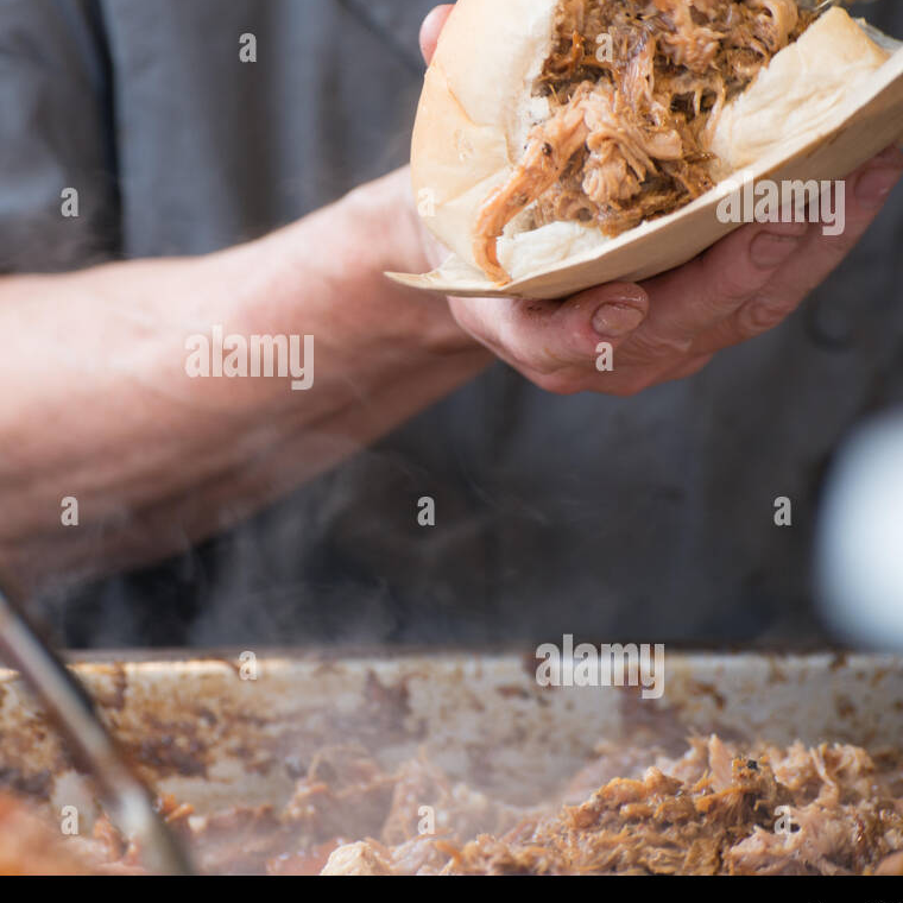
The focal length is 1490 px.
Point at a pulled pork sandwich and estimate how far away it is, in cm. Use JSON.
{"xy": [611, 84], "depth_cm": 40.7}
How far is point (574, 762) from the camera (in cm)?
54.0
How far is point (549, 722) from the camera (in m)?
0.54
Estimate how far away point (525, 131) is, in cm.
41.6
